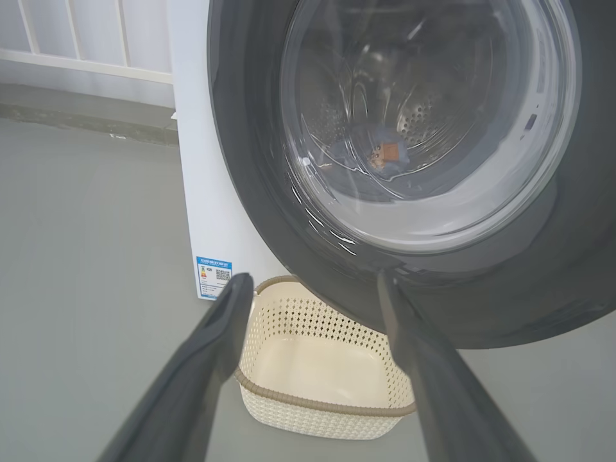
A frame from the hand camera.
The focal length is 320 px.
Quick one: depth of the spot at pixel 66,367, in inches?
19.7 inches
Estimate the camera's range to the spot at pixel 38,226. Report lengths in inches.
29.3 inches
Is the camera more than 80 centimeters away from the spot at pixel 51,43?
Yes
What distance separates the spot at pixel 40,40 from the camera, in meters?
1.036 meters
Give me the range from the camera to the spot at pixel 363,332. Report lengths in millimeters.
576 millimeters
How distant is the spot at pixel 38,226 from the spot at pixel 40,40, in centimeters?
75.3 centimeters
